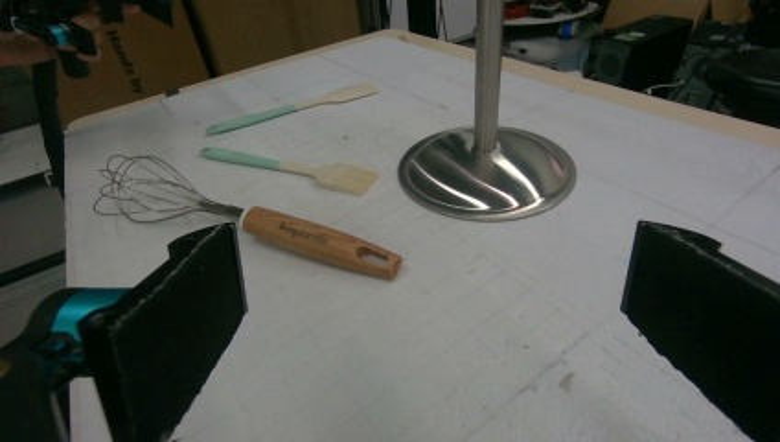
Sweeping the wooden handle located at (313,240) closer to the whisk located at (148,192): fingers go on which side of the wooden handle located at (313,240), left or right, in the camera view?
=> right
Putting the wooden handle located at (313,240) and the whisk located at (148,192) in a lunchbox without changing their sideways order in the image, on which side does the whisk located at (148,192) end up: left or right?
=> left
Scanning upward from the bottom edge of the image, which of the whisk located at (148,192) or the pale green handle located at (241,122) do you hit first?
=> the whisk
Reading the image from its top edge downward, does the pale green handle located at (241,122) come after the wooden handle located at (313,240)?
=> no
Would the pale green handle located at (241,122) be in the half of this photo touching the neighbouring image if the neighbour went on the right?
=> no
For the shortest reach from an image edge to the pale green handle located at (241,122), should the arm enter from the left or right edge?
=> left
